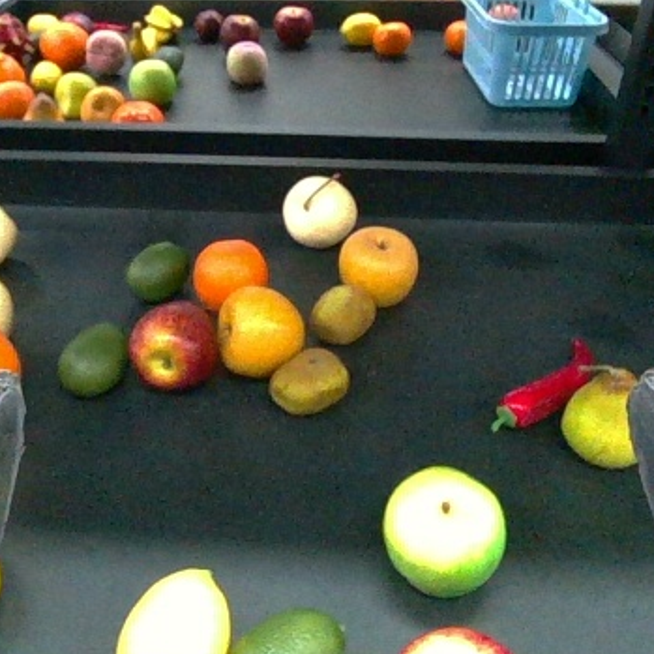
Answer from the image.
Prompt: Viewed upside down, would the green-white apple look lower in the photo than the green avocado-like fruit located at x=295, y=645?
Response: yes

Prompt: Which way should the camera pan to push the lemon out of the frame as quickly as possible: right or left?
Response: right

Prompt: If this image were projected onto a see-through screen, is the green-white apple on the left or right for viewers behind the screen?
Response: left

Prompt: If some code reports x(the green-white apple) < x(the lemon) for this photo, which way across the image, right or left, does its x-axis run?
Response: left

